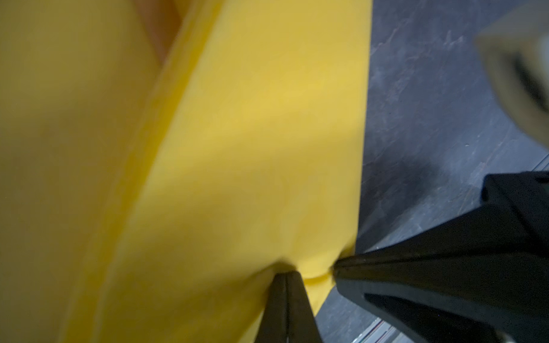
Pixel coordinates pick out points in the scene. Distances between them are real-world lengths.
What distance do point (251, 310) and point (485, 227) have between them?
3.97 inches

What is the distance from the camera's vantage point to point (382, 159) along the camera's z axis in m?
0.107

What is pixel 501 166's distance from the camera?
0.691 ft

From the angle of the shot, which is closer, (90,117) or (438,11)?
(90,117)

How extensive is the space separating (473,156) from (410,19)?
0.146 metres

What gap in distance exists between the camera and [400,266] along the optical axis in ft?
0.285

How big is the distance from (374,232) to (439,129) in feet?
0.248

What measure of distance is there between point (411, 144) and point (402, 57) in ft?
0.159

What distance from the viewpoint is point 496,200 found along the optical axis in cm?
9.1

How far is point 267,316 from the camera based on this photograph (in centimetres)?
6.8

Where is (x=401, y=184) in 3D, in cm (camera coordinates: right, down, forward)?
(8.1, 0.8, 12.5)

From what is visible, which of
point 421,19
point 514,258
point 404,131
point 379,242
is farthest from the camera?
point 379,242

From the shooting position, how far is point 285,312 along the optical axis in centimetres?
7.0

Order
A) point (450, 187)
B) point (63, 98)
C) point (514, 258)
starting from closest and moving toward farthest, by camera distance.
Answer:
point (63, 98)
point (514, 258)
point (450, 187)

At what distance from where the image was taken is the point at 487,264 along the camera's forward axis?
0.227 ft

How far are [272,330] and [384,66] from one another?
0.346ft

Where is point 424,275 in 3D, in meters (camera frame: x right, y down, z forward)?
(0.060, 0.039, 0.078)

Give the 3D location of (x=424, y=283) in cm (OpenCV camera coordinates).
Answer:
(5.8, 4.1, 7.6)

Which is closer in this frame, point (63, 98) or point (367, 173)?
point (63, 98)

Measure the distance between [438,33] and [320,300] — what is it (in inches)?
5.71

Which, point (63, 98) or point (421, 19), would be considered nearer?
point (63, 98)

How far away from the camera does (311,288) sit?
0.104 meters

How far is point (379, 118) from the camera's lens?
0.097m
